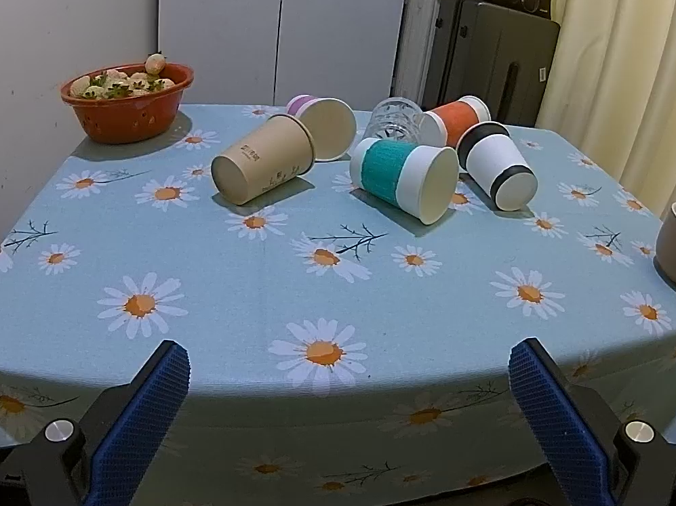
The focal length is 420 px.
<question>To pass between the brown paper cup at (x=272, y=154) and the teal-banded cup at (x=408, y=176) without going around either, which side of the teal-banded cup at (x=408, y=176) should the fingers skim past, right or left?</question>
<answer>left</answer>
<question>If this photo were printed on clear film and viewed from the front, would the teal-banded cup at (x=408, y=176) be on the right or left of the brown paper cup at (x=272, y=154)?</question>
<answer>right</answer>
